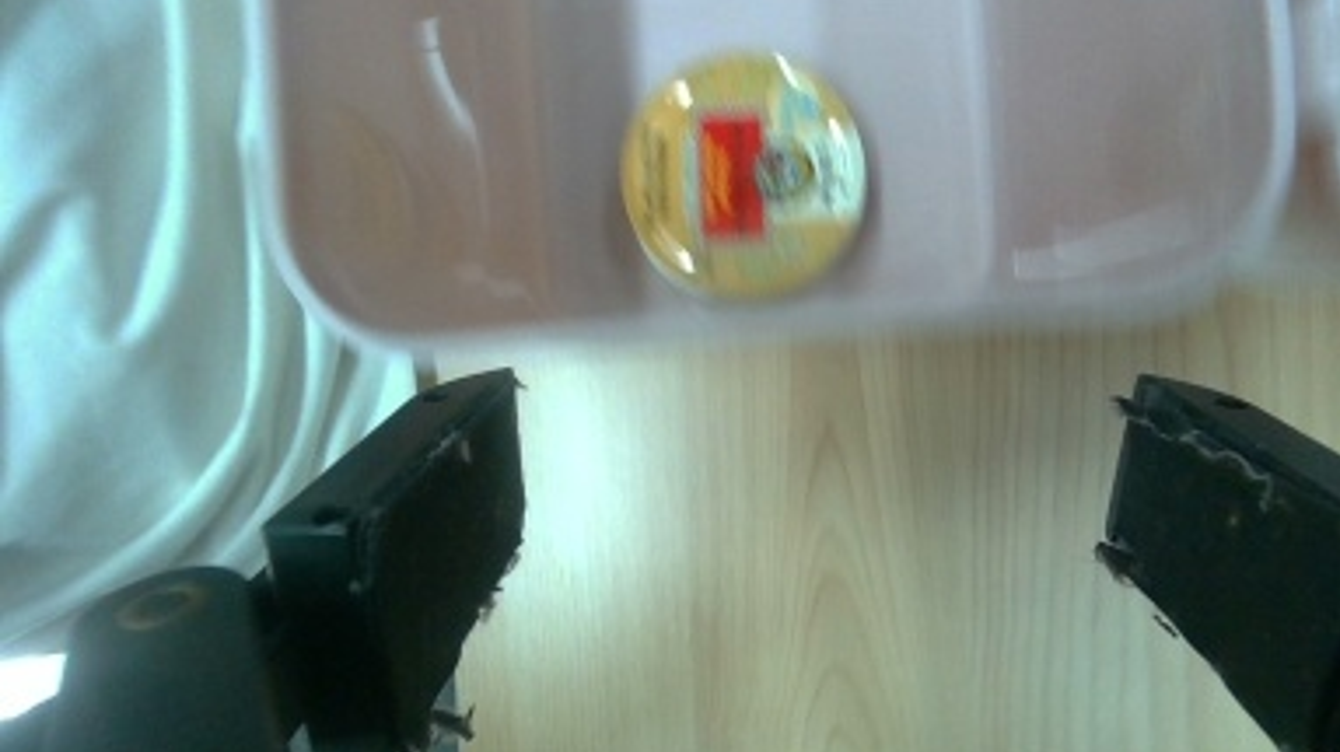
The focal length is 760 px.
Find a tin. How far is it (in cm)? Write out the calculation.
Position in the image: (743, 173)
Endpoints: (745, 57), (745, 299)
Apparent size = 299 − 57 = 242 px
Real size ≈ 7.2 cm
Depth = focal length × real size ÷ apparent size = 760 × 7.2 ÷ 242 = 22.6 cm
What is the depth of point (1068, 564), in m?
0.242
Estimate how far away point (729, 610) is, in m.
0.247
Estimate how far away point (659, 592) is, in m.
0.248
